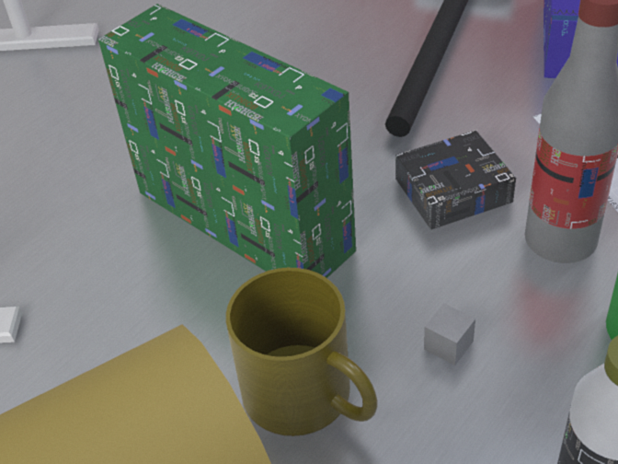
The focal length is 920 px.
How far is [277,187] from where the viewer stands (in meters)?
0.674

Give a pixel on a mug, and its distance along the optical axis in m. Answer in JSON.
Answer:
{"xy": [291, 329], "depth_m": 0.691}

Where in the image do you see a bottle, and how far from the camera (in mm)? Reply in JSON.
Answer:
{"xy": [578, 140], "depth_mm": 659}

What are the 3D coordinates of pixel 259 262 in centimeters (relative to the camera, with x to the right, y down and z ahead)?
(-4.1, 2.5, 76.3)

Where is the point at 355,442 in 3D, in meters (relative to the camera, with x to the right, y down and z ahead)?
(0.033, 0.147, 0.646)

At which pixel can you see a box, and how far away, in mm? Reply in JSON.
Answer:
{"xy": [235, 141], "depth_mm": 676}

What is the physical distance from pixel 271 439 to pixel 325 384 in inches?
2.56

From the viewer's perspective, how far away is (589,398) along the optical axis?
517 mm

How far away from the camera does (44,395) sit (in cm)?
27.3

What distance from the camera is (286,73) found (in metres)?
0.677

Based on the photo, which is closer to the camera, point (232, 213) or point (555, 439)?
point (555, 439)

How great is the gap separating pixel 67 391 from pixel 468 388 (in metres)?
0.447

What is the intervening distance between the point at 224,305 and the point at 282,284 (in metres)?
0.104

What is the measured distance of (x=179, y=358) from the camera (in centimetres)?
27.0

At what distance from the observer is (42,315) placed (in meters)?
0.750

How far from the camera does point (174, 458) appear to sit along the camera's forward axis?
252 millimetres

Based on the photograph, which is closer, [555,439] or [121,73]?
[555,439]

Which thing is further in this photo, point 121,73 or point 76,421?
point 121,73

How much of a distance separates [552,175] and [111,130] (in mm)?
441

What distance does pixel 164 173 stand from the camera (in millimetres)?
787
